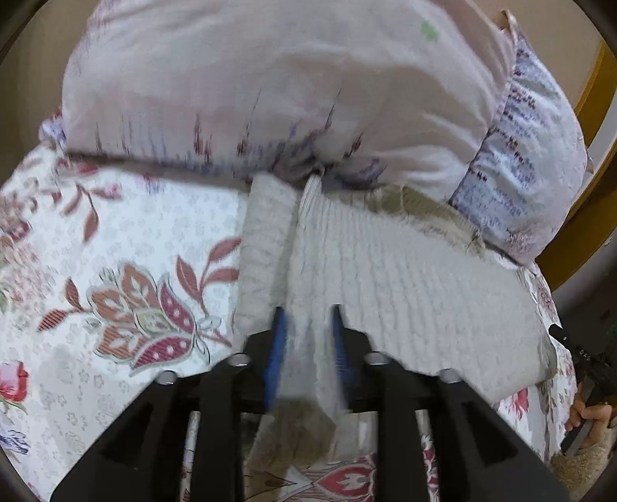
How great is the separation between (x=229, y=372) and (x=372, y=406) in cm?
4.8

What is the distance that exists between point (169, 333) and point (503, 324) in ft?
1.085

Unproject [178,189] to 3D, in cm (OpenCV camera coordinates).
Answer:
(-11.9, -5.6, 19.5)

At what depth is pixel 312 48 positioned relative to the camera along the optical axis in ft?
0.425

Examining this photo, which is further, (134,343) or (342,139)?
(342,139)

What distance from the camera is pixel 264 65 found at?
135mm

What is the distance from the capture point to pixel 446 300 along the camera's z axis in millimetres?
200

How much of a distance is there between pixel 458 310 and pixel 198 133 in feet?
0.918

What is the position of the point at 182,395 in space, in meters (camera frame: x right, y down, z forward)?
(-0.042, 0.048, 0.063)

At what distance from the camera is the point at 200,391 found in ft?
0.197

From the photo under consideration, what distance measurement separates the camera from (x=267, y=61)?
0.133 meters

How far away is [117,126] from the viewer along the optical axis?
14.5cm

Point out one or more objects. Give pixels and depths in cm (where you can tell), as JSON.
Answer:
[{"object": "narrow folded strip", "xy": [262, 248], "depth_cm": 16.9}, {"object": "floral bedspread", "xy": [125, 248], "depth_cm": 14.2}, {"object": "cream cable-knit sweater", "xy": [409, 280]}]

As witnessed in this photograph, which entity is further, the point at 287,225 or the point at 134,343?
the point at 287,225

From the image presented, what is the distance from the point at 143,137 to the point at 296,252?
170mm

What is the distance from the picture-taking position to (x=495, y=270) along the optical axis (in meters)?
0.311

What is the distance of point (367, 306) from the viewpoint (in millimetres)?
165

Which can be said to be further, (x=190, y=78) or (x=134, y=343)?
(x=190, y=78)
